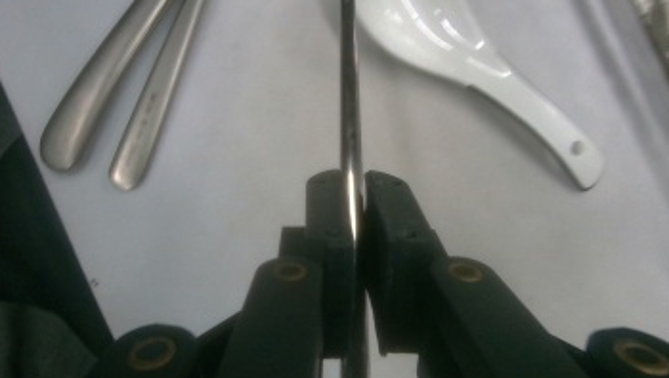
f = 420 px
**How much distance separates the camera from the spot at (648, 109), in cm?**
approximately 19 centimetres

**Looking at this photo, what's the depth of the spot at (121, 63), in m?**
approximately 0.15 metres

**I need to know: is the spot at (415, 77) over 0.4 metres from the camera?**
no

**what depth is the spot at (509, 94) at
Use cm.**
approximately 16 centimetres

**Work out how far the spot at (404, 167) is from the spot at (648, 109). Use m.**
approximately 0.11 metres

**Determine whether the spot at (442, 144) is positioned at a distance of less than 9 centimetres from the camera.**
no

